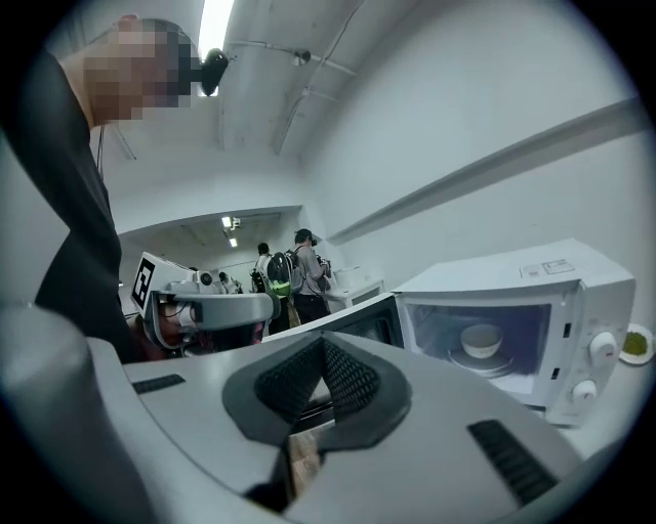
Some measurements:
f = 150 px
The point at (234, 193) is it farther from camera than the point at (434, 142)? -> Yes.
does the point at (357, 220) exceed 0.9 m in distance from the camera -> Yes.
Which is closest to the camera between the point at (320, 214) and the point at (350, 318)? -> The point at (350, 318).
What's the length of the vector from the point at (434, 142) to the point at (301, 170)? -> About 2.18 m.
